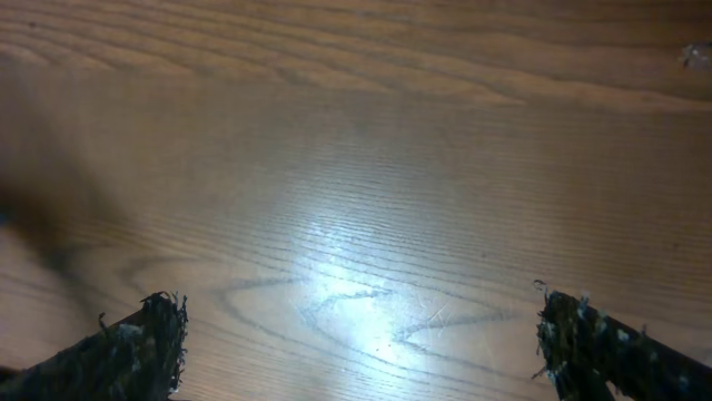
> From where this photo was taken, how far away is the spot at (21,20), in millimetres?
about 351 mm
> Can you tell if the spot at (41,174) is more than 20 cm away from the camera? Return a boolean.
true
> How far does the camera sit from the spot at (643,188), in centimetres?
about 28.1 cm
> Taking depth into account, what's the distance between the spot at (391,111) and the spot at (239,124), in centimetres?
about 13.9 cm
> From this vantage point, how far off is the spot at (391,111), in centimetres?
about 30.5 cm
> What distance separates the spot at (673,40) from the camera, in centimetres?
about 25.8 cm
